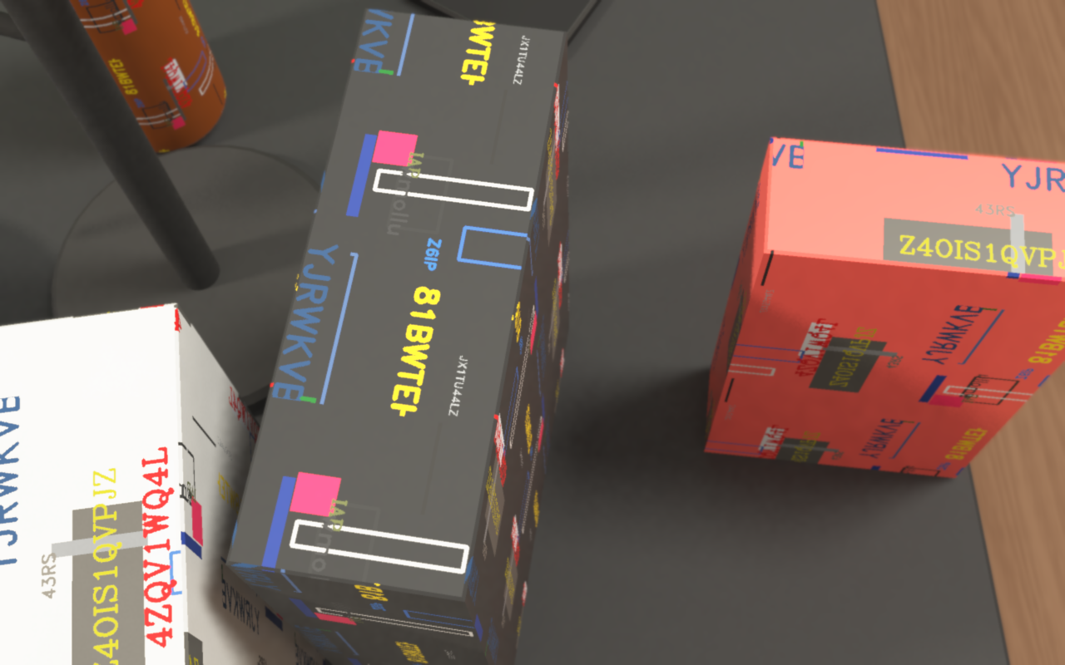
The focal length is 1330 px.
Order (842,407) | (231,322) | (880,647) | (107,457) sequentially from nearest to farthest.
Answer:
1. (107,457)
2. (842,407)
3. (880,647)
4. (231,322)

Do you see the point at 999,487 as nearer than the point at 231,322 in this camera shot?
No

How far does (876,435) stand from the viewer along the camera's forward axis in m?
0.480

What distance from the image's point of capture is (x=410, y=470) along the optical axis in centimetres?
30.9

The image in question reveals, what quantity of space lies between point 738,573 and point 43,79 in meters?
0.373

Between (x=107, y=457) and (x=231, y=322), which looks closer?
(x=107, y=457)

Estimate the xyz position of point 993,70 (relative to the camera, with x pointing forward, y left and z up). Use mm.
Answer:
(1533, -531, 303)

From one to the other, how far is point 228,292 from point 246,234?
0.026m

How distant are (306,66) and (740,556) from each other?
287mm

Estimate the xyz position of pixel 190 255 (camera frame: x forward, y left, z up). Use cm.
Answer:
(51.3, 13.2, 3.0)

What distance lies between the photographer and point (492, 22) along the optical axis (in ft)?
1.944

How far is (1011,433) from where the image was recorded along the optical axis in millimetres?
1364

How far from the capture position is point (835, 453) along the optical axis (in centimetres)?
50.4

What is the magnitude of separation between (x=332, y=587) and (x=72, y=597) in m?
0.061

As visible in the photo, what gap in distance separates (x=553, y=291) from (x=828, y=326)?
0.295 feet

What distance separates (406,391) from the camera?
31.7 centimetres

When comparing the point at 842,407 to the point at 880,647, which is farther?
the point at 880,647

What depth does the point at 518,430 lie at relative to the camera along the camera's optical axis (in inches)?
14.75

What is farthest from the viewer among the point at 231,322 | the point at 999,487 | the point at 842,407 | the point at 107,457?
the point at 999,487

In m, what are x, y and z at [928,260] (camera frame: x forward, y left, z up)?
(0.355, -0.106, 0.019)

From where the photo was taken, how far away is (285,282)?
539mm

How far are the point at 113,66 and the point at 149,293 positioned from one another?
91mm

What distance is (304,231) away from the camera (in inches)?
21.58
